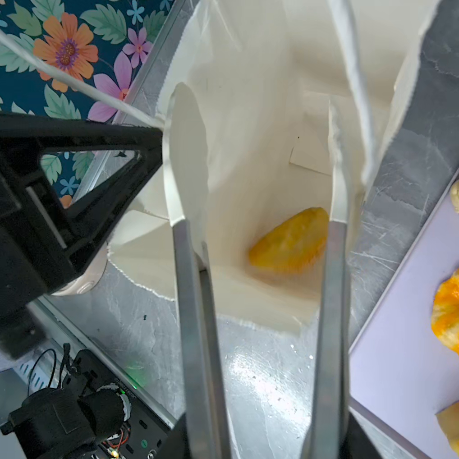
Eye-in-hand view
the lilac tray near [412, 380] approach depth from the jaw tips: 19.1 cm
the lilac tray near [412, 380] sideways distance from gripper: 17.4 cm to the right
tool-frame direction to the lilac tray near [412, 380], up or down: down
